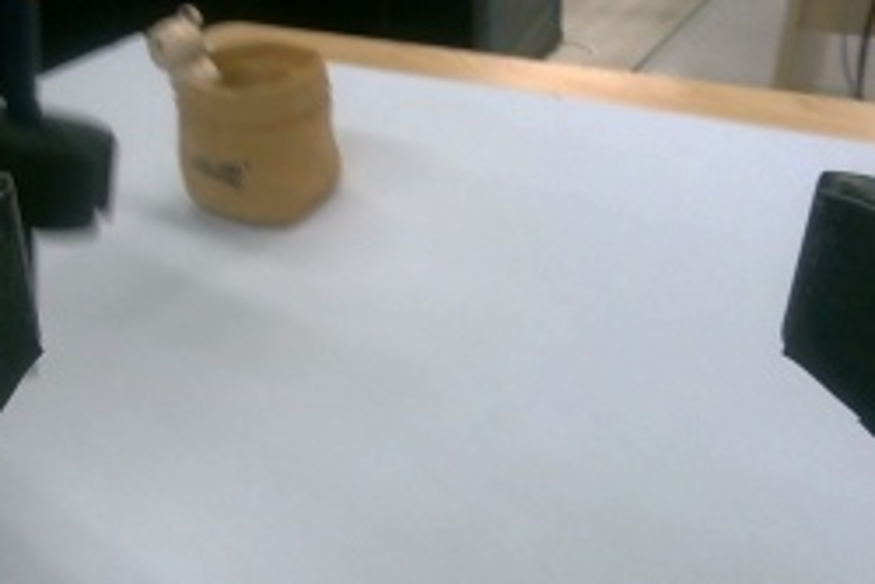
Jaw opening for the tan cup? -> Roughly 0.077m.
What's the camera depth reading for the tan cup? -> Roughly 0.362m.
